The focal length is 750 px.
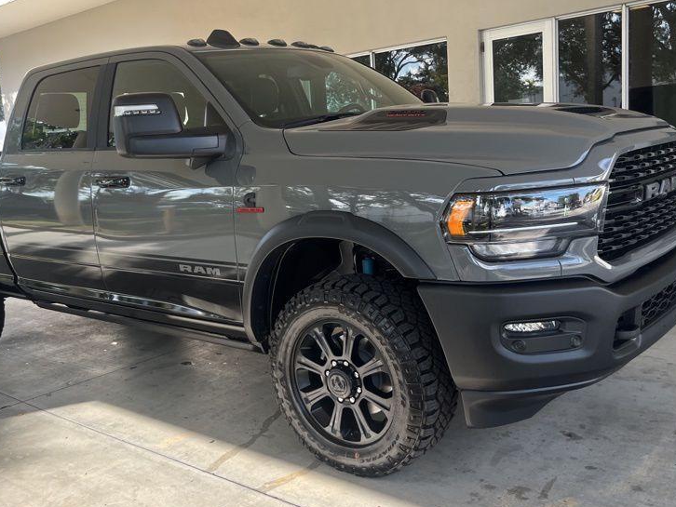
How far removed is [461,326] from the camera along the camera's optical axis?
2777 millimetres

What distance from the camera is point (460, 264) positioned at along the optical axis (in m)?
2.78

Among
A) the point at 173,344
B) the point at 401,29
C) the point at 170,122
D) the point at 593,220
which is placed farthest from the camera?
the point at 401,29

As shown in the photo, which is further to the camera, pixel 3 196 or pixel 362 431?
pixel 3 196

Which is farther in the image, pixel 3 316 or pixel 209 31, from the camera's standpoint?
pixel 209 31

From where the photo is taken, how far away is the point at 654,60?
892cm

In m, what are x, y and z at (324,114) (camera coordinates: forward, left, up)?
(3.84, 0.07, 0.71)

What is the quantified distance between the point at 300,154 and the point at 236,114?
1.66 ft

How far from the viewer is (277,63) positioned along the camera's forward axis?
13.5ft

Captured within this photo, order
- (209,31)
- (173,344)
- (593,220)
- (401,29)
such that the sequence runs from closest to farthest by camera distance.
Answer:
1. (593,220)
2. (173,344)
3. (401,29)
4. (209,31)

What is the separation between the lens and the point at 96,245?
4.20 metres

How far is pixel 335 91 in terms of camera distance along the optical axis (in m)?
4.14

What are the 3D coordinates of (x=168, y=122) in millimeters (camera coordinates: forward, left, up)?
(3366, 770, 595)

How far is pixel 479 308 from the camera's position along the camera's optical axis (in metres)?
2.72

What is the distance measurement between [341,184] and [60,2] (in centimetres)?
1518

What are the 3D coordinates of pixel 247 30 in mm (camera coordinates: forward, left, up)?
(13360, 1626, 3997)

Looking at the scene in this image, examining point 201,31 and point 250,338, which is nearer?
point 250,338

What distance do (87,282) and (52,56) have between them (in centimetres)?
1640

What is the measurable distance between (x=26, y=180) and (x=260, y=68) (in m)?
1.72

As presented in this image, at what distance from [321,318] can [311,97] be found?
1.35 meters

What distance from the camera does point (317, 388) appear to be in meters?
3.39

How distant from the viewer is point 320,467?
3433 millimetres

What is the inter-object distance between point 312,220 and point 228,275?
26.2 inches
